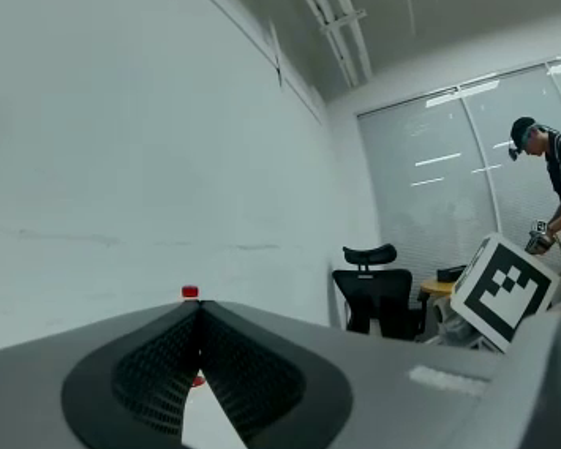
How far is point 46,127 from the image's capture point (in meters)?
0.24

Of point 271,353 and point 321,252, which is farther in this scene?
point 321,252

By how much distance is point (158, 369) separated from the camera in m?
0.08

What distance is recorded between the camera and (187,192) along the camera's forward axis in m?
0.55

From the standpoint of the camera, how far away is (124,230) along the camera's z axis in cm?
38.6

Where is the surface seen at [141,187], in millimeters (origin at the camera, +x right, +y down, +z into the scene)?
(-282, -74, 429)

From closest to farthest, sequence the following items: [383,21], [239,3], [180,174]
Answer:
[180,174]
[239,3]
[383,21]

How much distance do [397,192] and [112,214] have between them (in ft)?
7.91

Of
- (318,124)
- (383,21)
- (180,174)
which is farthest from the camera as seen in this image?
(383,21)

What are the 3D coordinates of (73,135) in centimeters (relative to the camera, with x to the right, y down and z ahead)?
(-35.4, -15.5, 29.2)

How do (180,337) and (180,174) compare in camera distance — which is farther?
(180,174)

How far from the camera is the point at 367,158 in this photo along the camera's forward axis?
2.42 m

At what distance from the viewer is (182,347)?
9.4cm

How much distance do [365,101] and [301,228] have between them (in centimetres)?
193.6

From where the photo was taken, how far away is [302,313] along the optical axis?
117.4cm

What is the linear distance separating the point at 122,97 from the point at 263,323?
53.3 cm

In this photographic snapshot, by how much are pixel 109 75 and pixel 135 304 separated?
1.623 feet

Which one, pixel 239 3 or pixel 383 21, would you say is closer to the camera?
pixel 239 3

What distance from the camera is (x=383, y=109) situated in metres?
2.39

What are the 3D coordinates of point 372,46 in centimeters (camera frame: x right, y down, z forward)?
(120.3, -196.1, 241.9)

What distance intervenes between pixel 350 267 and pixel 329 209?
60.1 centimetres

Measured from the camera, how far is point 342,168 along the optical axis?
96.86 inches

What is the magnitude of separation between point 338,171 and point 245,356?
2517mm
